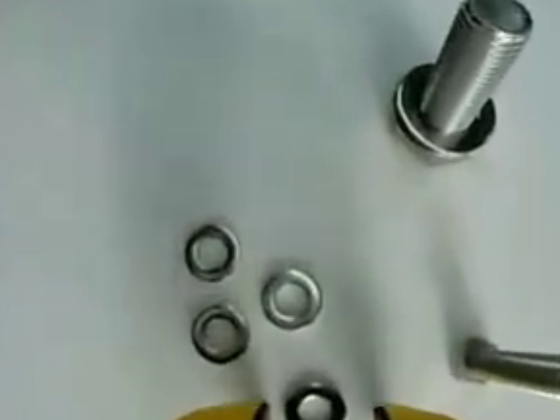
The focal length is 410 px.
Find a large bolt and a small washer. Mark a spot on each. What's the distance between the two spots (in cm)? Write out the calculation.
Large bolt: at (440, 105), depth ≈ 11.7 cm
Small washer: at (291, 293), depth ≈ 13.4 cm
Offset in the image plane ≈ 7.5 cm
Depth offset = 13.4 - 11.7 = 1.7 cm
Total distance = sqrt(offset in the image plane^2 + depth offset^2) = sqrt(7.5^2 + 1.7^2) = 7.7 cm
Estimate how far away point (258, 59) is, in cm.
15.6
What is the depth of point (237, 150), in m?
0.147
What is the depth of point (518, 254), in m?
0.136
